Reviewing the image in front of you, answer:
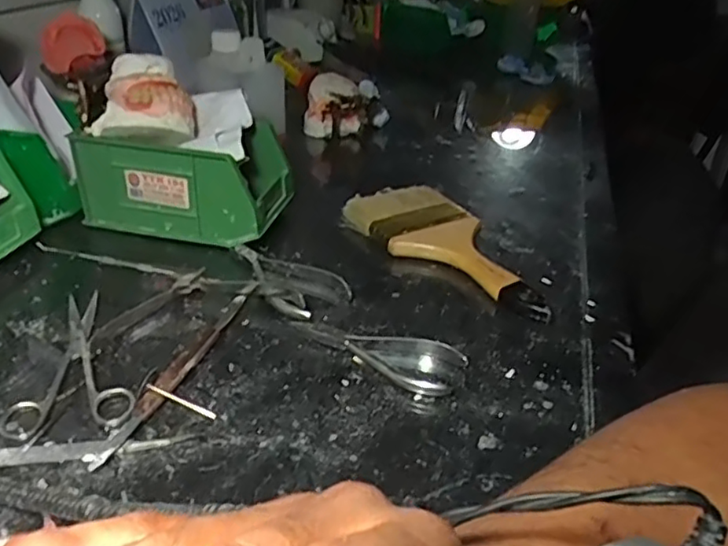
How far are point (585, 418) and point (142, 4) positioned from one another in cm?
74.8

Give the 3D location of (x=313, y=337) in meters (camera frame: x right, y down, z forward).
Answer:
(-0.036, 0.046, 0.443)

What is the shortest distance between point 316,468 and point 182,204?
0.293m

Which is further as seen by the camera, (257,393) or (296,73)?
(296,73)

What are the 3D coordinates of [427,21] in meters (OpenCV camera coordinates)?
(0.133, -0.529, 1.323)

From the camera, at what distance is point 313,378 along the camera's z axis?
1.350 ft

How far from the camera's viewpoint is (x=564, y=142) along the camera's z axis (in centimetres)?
83.5

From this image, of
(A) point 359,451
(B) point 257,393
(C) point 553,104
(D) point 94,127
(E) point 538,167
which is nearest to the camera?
(A) point 359,451

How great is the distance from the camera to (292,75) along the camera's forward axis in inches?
40.29

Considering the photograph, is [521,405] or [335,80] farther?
[335,80]

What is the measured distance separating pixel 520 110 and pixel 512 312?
97.5cm

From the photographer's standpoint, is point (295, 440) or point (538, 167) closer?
point (295, 440)

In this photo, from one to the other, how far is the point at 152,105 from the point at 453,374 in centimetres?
33.1

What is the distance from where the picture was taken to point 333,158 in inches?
32.85

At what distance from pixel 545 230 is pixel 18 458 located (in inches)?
18.79

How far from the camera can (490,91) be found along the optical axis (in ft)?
4.357

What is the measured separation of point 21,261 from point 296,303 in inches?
9.47

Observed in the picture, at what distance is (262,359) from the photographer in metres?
0.425

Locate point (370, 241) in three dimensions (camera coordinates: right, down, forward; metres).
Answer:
(0.006, -0.029, 0.586)

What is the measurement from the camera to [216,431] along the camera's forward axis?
0.366 meters

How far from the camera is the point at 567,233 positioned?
0.611 metres

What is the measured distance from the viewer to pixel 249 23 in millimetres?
1068

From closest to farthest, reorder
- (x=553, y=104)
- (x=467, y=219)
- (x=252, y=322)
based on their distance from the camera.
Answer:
(x=252, y=322), (x=467, y=219), (x=553, y=104)
